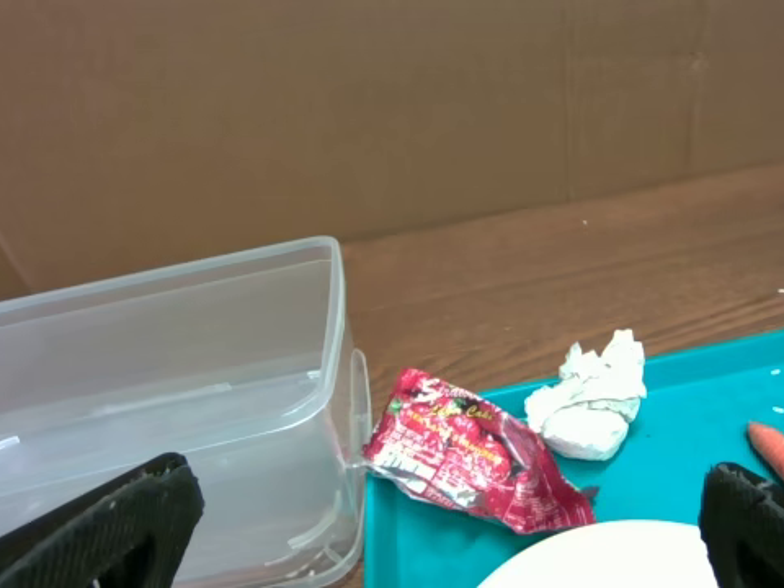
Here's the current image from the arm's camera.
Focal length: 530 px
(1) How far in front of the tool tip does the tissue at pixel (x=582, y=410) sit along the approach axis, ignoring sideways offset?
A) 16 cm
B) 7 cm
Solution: A
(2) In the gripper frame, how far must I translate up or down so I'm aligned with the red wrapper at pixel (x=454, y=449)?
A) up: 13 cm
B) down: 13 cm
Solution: B
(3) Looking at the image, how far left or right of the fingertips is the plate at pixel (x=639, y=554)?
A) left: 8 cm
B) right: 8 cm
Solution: B
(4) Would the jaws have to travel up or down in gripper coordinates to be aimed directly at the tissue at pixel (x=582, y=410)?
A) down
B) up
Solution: A
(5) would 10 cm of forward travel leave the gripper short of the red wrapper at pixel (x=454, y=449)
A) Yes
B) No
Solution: A
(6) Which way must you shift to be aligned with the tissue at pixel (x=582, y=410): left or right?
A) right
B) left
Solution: A
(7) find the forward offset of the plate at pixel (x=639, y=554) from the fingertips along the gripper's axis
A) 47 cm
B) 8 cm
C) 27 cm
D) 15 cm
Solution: B
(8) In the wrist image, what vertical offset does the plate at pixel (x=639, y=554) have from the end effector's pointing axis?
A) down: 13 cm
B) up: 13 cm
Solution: A
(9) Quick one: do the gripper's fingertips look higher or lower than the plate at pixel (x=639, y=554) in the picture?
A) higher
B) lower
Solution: A
